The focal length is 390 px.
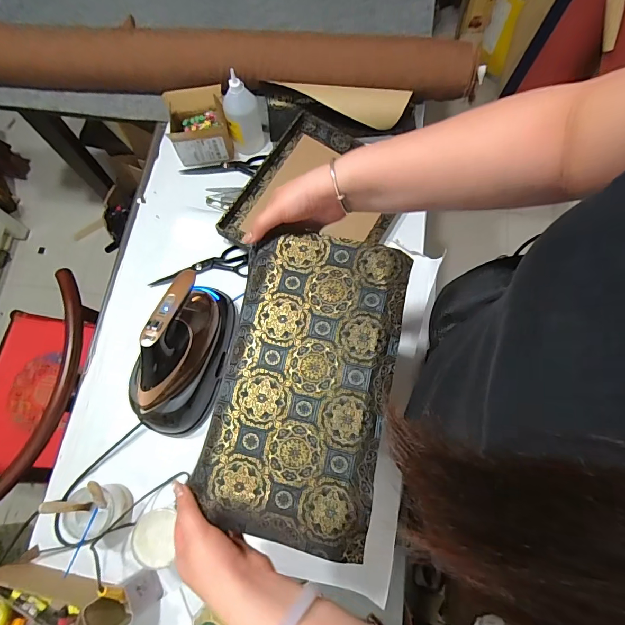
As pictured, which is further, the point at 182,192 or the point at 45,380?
the point at 45,380

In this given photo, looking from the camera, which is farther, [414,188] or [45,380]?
[45,380]

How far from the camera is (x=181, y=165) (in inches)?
37.47

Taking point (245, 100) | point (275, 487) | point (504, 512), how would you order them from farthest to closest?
point (245, 100)
point (275, 487)
point (504, 512)

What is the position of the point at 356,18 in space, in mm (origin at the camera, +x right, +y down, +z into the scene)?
(125, -845, 1153)

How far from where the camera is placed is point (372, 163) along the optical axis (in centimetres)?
42.0

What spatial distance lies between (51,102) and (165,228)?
0.517 metres

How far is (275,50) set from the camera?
93.8cm

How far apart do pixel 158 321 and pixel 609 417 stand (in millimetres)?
607

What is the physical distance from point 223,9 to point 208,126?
1.799 feet

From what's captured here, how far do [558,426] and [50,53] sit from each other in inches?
53.05

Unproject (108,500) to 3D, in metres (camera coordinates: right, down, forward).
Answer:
(-0.355, 0.328, 0.654)

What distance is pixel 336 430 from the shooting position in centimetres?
41.7

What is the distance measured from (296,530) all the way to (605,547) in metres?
0.300

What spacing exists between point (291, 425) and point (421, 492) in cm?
20.4

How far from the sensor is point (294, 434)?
415 mm

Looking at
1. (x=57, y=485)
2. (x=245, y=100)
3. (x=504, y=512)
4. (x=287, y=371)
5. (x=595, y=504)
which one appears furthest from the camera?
(x=245, y=100)

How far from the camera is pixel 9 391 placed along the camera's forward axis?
106.9 centimetres

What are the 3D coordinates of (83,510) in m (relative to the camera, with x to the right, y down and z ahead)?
(-0.403, 0.349, 0.660)

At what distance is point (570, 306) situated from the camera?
212 millimetres

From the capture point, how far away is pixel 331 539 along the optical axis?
0.382m

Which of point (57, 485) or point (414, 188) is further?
point (57, 485)

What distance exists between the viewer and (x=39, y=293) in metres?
1.618
